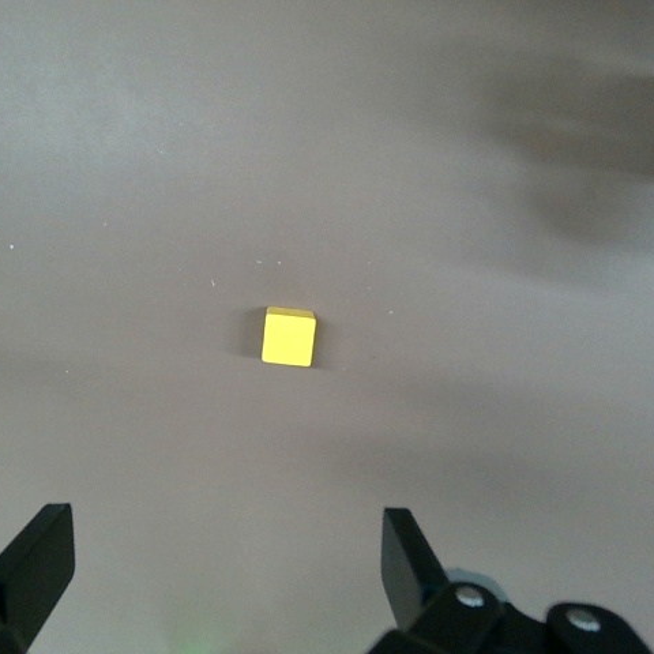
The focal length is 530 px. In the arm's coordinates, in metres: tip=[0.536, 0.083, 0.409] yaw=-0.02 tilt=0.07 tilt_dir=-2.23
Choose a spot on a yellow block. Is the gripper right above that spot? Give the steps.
Yellow block: at (289, 327)
Going straight down, the gripper lands at: (267, 326)
Offset right in the image ≈ 0.022 m
Offset up in the image ≈ -0.001 m
Image right, in the arm's axes = (cos(yaw), sin(yaw)) = (cos(-0.02), sin(-0.02)) = (1.000, -0.020)
Image up, in the arm's axes = (-sin(yaw), cos(yaw)) = (0.020, 1.000)
Move = offset right × image right + offset up × image up = 0.022 × (1.000, -0.020) + (-0.001) × (0.020, 1.000) = (0.022, -0.001) m
New position = tip + move = (0.536, 0.083) + (0.022, -0.001) = (0.558, 0.082) m
Length of the move = √(0.022² + (-0.001)²) = 0.022 m
Lined up (within 0.02 m)? 0.022 ≥ 0.02, so no
